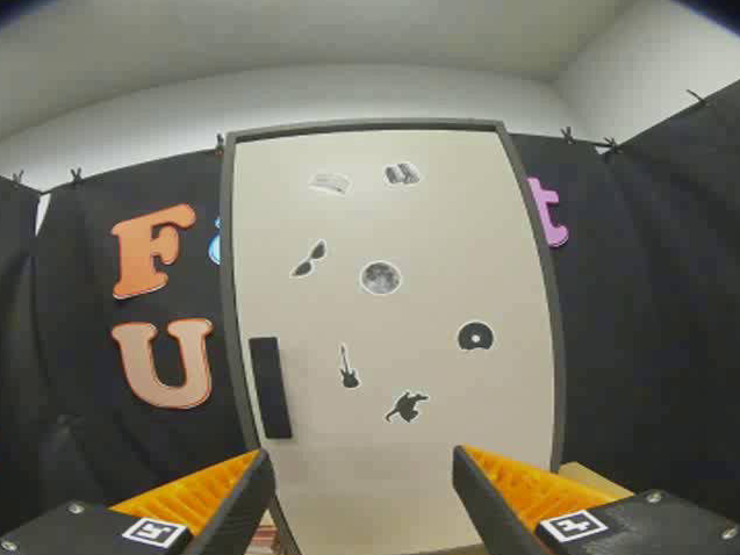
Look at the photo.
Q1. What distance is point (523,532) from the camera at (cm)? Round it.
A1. 6

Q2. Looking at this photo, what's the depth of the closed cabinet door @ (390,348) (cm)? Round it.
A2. 38

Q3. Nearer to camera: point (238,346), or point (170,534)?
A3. point (170,534)

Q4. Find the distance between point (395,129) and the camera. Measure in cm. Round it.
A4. 43

